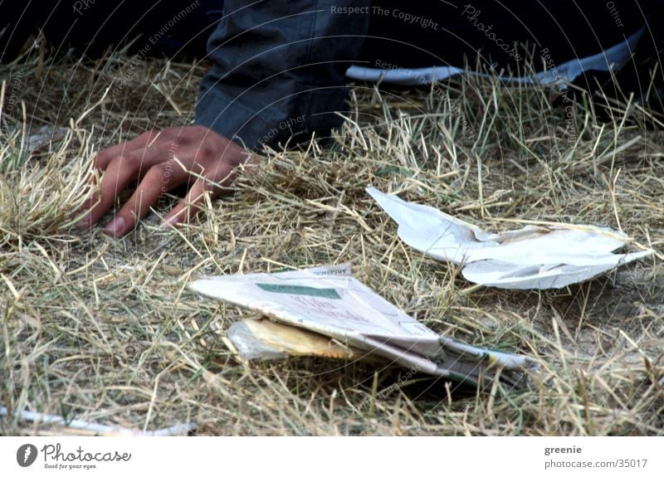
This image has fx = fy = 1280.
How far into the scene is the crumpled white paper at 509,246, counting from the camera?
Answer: Approx. 114.4 cm.
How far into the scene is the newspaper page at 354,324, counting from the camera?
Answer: Approx. 98.4 cm.
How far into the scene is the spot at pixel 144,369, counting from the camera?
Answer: Approx. 99.8 cm.
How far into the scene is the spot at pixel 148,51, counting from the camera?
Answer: Approx. 162.3 cm.
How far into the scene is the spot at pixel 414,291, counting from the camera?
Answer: Approx. 111.2 cm.
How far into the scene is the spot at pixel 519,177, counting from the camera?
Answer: Approx. 131.8 cm.
